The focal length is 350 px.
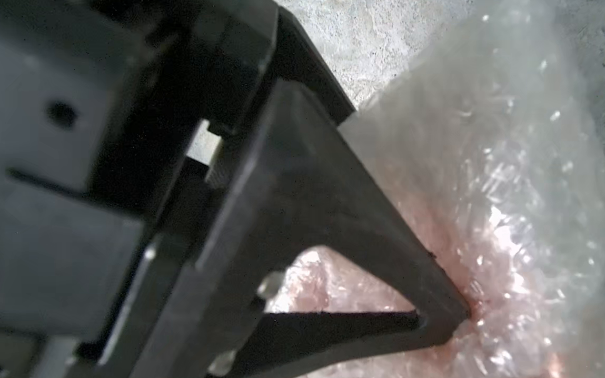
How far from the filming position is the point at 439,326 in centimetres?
8.9

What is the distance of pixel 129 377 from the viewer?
0.219 feet

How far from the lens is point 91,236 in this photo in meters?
0.056

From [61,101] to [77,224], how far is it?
0.59 inches

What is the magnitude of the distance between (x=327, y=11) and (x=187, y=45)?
26.1 cm

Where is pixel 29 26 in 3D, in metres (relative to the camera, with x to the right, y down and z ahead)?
(-0.029, -0.016, 0.049)

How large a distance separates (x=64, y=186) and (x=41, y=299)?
1.8 cm

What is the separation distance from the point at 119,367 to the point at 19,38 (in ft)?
0.154

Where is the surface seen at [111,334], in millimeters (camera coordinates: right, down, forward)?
(-29, 22, 64)

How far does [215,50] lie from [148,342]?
2.00 inches

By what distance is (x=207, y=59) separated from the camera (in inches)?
3.01

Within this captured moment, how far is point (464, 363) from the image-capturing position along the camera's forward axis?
9.1 cm

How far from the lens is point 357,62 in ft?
0.873

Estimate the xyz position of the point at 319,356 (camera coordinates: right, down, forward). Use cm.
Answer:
(0.5, 3.8, 8.5)

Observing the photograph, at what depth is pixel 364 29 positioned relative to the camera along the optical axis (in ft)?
0.882

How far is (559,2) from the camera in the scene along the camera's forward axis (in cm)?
17.0

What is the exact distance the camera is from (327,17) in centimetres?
30.5
